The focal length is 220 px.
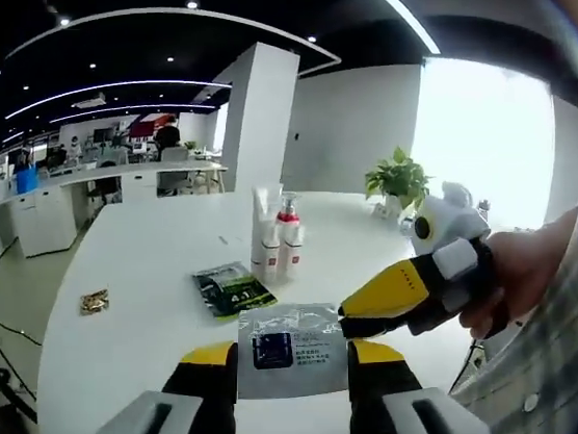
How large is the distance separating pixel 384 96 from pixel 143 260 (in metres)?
3.01

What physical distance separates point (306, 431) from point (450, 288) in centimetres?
20.2

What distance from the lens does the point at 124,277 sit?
34.4cm

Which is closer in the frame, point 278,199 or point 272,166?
point 278,199

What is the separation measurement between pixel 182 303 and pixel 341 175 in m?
2.94

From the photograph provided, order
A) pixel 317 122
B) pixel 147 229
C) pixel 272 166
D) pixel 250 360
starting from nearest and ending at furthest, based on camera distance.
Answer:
pixel 250 360, pixel 147 229, pixel 272 166, pixel 317 122

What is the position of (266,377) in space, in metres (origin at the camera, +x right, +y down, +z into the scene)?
(-0.012, 0.080, 0.089)

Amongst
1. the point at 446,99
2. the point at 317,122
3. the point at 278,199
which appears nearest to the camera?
the point at 278,199

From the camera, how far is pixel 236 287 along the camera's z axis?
1.237 ft

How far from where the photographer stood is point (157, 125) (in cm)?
390.5

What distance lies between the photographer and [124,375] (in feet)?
0.52

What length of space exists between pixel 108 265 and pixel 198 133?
6.08 m

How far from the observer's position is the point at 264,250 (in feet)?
1.28

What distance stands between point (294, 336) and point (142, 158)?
4.88 m

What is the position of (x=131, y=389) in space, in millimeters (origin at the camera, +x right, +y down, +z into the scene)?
(-188, 193, 145)

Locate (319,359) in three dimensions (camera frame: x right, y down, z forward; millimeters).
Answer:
(16, 74, 97)

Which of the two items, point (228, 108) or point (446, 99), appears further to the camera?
point (228, 108)

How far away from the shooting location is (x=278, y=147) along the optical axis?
2.91 meters

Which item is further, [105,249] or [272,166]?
[272,166]

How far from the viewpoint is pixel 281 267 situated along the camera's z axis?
409 mm

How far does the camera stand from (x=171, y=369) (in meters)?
0.19

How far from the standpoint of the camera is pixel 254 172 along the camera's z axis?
283.9cm

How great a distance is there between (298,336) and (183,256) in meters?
0.44
